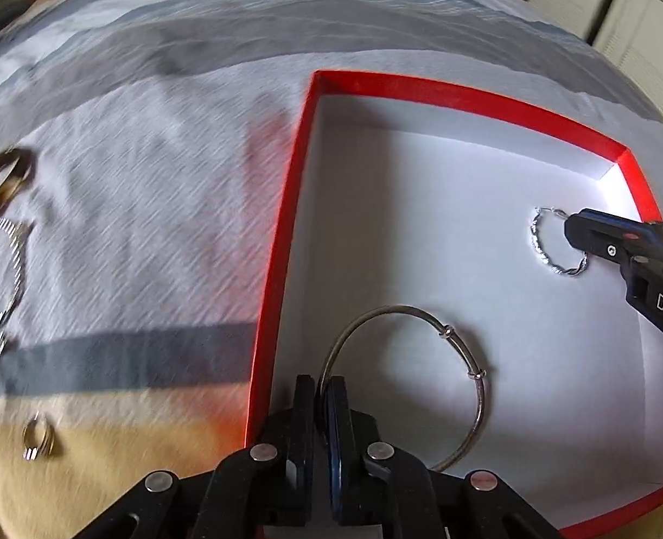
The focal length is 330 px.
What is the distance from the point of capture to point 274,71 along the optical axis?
0.193 m

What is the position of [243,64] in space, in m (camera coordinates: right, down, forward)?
(-0.059, -0.145, 0.198)

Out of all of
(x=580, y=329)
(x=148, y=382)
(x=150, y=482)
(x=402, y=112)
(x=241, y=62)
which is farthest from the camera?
(x=241, y=62)

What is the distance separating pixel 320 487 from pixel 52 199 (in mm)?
199

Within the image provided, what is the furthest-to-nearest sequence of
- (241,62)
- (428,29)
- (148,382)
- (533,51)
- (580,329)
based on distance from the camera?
(533,51) → (428,29) → (241,62) → (580,329) → (148,382)

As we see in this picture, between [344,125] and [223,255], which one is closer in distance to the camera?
[223,255]

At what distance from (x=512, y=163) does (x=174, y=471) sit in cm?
22.4

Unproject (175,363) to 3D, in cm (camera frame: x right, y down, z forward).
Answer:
(-5.7, 3.4, 11.0)

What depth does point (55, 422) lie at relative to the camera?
0.294 ft

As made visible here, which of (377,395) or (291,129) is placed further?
(291,129)

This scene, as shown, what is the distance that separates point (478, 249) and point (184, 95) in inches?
7.60

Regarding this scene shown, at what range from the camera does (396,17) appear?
10.41 inches

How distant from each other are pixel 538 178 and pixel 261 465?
0.200m

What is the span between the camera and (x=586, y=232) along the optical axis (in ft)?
0.446

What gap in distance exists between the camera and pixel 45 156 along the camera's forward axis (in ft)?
0.514

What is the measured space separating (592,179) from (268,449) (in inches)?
9.49

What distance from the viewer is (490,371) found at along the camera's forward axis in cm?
12.1

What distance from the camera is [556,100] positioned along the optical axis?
21.7 centimetres

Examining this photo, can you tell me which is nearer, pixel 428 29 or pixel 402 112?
pixel 402 112

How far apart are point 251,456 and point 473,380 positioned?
0.091 m

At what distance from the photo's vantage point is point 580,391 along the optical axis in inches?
4.62

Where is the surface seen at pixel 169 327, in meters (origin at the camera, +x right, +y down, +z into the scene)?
(-0.062, 0.021, 0.116)

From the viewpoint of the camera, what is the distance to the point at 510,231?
0.494 feet
